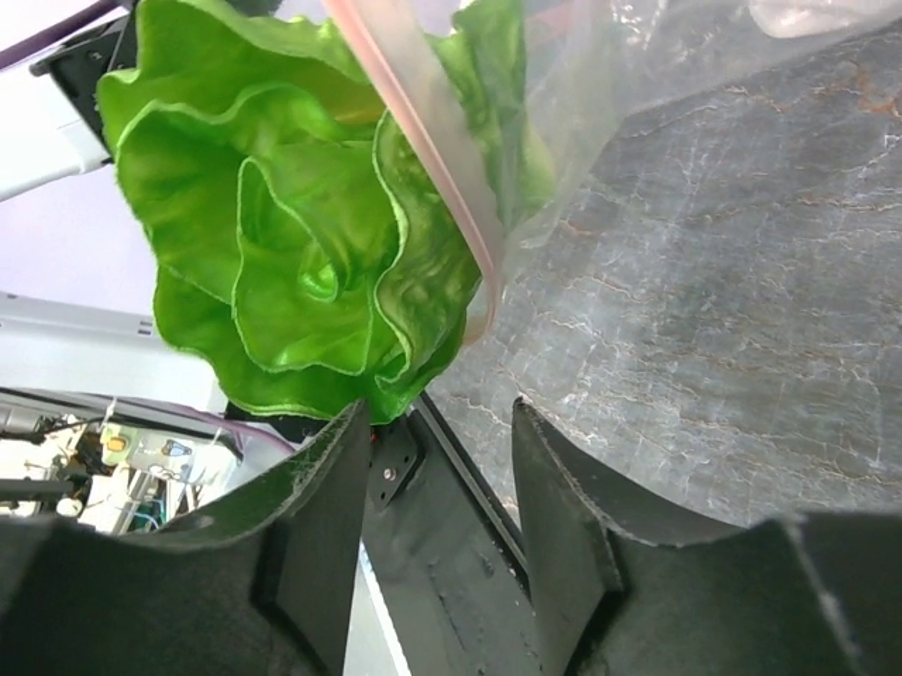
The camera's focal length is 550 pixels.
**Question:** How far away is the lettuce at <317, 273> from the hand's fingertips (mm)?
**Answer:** 51

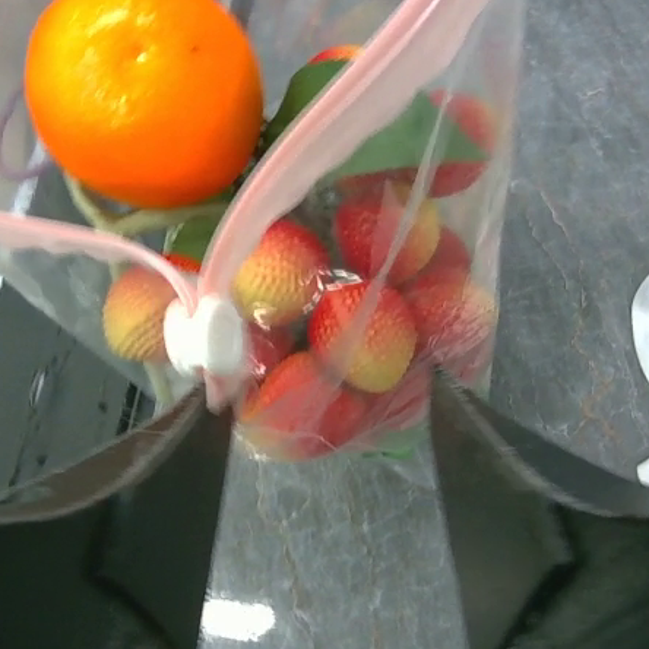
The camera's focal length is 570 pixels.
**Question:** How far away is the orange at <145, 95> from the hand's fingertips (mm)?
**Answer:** 100

